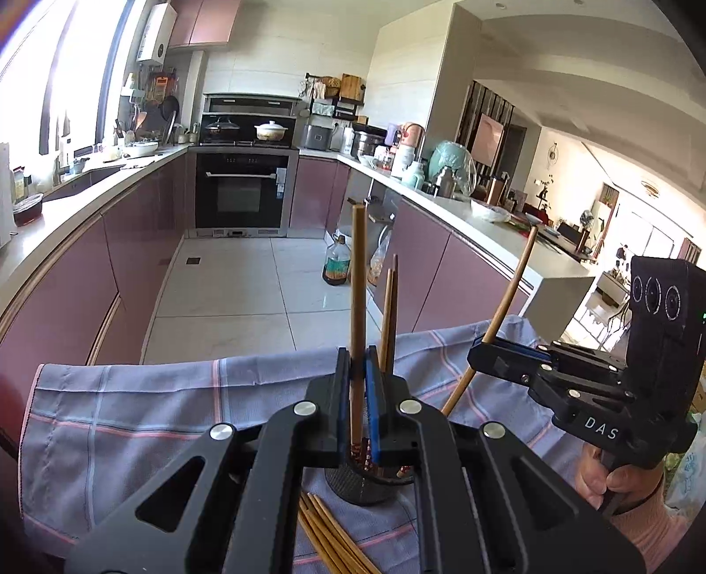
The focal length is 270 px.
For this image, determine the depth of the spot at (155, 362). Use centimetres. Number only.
99.7
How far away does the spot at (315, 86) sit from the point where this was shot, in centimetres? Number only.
207.9
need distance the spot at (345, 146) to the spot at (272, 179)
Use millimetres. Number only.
701
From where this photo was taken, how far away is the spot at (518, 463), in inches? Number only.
2.1
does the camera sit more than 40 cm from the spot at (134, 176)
Yes.
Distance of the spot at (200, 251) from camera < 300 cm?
Yes.
